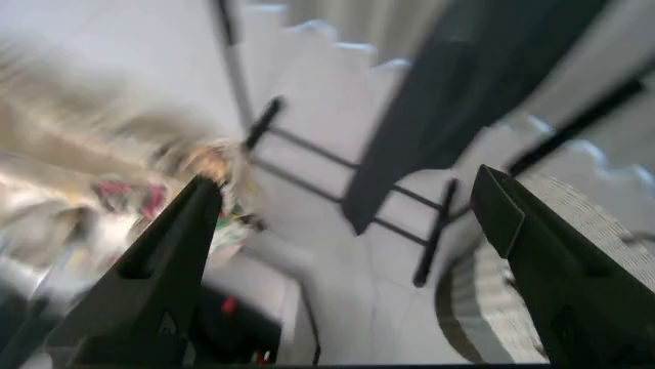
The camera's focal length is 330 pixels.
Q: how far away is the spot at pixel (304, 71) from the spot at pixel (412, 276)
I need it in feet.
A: The distance is about 2.9 ft.
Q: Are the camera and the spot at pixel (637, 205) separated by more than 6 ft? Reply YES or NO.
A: NO.
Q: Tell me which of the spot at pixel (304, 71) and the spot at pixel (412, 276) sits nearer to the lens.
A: The spot at pixel (412, 276) is nearer the lens.
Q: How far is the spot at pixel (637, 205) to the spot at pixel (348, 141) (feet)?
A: Roughly 3.7 ft in a straight line.
